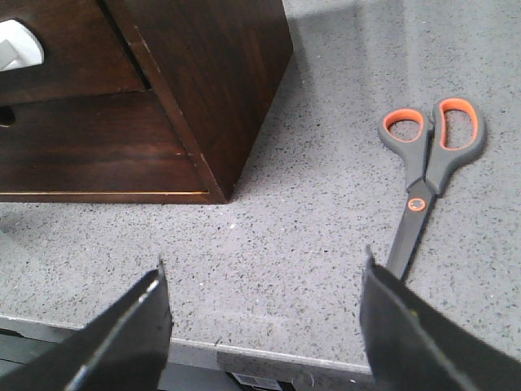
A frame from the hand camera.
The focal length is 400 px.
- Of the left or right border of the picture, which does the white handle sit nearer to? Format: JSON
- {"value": "left"}
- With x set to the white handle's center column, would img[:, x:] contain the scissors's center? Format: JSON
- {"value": "yes"}
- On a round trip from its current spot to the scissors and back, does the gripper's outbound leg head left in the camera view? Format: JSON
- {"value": "no"}
